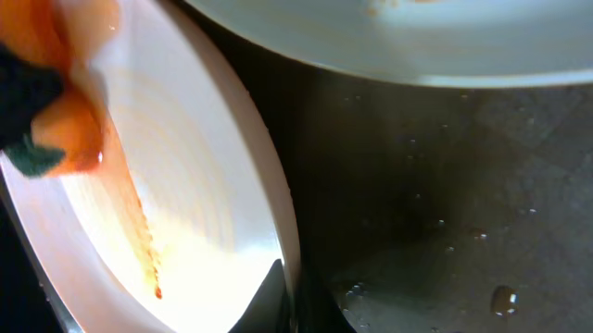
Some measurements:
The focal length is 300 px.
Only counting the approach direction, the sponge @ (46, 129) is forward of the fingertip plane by 5 centimeters.
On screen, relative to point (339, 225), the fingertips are lower.
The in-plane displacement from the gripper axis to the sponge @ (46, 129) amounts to 11 centimeters to the left and 3 centimeters up.
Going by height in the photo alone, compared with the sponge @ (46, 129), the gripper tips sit lower.
